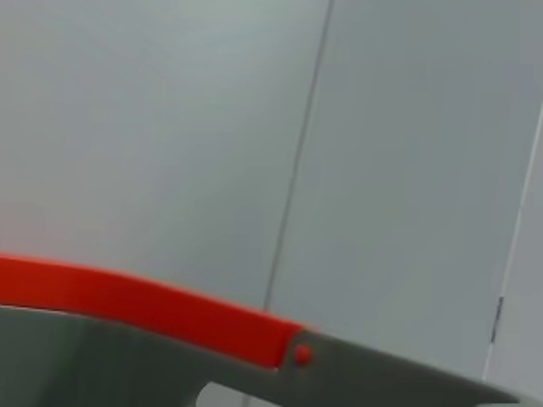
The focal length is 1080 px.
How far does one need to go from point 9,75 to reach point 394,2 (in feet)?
1.135

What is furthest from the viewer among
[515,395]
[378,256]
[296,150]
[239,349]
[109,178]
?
[378,256]

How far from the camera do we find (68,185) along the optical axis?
0.554m

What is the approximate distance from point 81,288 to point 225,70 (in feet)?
0.571

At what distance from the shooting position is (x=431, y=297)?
90.9cm

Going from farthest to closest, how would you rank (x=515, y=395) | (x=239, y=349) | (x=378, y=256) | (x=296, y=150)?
(x=378, y=256) → (x=296, y=150) → (x=239, y=349) → (x=515, y=395)

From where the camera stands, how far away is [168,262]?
0.627 m

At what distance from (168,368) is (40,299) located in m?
0.071

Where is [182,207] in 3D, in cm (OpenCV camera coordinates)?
(-5.2, 0.2, 63.0)

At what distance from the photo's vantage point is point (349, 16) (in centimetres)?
73.0

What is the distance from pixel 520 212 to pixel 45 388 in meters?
0.612

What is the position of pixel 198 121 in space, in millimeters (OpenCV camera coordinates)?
(-42, -48, 628)

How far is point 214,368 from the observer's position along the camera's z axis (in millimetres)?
512

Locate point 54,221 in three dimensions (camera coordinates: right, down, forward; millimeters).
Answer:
(-112, 9, 550)

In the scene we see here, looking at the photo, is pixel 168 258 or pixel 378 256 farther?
pixel 378 256

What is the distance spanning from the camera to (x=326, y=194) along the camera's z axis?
74.6cm

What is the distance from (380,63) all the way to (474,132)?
0.178m

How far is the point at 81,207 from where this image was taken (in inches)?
22.20

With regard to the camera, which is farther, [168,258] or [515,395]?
[168,258]

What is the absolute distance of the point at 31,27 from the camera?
517 millimetres

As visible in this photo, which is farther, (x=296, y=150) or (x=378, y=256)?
(x=378, y=256)

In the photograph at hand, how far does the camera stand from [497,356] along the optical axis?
3.373 ft

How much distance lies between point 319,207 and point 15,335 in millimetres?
286
